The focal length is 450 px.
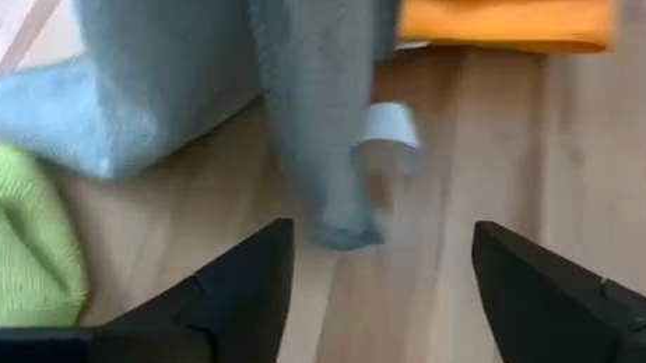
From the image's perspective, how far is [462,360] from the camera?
0.18m

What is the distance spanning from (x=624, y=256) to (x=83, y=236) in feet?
0.78

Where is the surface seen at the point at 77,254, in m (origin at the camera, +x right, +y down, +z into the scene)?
(-0.097, 0.029, 0.185)

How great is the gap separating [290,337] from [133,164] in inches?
3.74

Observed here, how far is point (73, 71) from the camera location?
214mm

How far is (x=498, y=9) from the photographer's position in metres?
0.20

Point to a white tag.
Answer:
[390, 124]

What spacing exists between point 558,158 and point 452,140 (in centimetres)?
5.3

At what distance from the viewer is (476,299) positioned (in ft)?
0.62

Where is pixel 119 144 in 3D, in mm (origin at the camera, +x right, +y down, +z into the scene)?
(-81, -15, 186)

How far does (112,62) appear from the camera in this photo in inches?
6.14

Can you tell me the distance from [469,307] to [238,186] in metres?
0.11

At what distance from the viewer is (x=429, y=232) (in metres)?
0.20

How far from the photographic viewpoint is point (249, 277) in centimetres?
7.6

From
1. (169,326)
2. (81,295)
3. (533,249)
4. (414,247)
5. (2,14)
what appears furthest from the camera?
(2,14)

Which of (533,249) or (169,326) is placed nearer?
(169,326)

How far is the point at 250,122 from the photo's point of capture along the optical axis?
0.725 ft

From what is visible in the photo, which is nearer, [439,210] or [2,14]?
[439,210]
